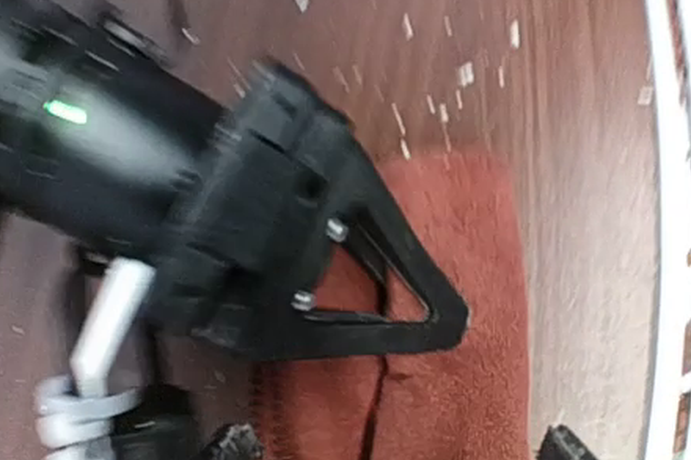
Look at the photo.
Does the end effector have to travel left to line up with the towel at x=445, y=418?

No.

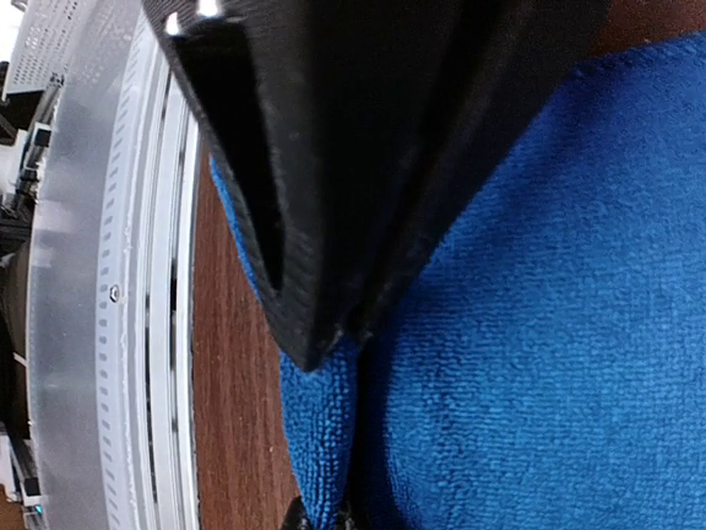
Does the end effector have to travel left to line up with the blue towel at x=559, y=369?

No.

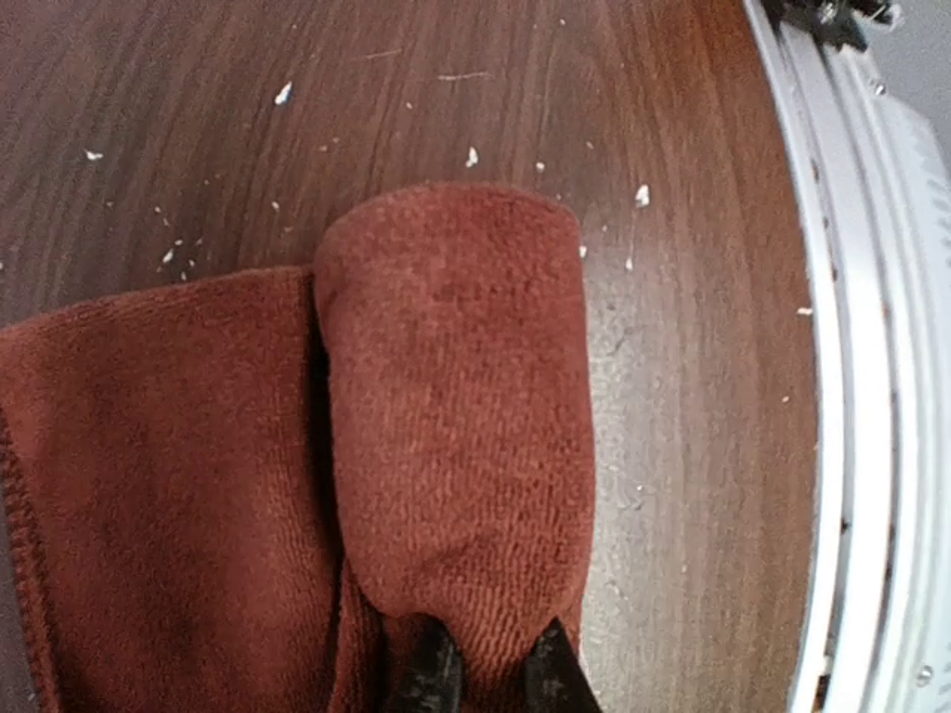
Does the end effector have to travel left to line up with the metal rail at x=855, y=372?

No.

